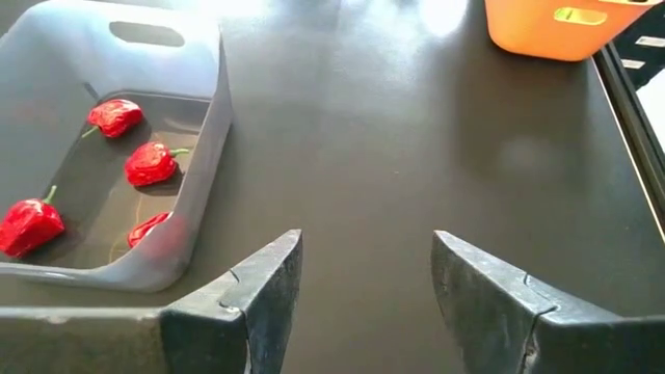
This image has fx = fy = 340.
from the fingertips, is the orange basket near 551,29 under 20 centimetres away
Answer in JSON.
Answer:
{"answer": false}
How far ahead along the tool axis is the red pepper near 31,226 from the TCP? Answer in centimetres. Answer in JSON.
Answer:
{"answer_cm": 9.9}
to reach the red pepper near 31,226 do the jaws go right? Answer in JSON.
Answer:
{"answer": false}
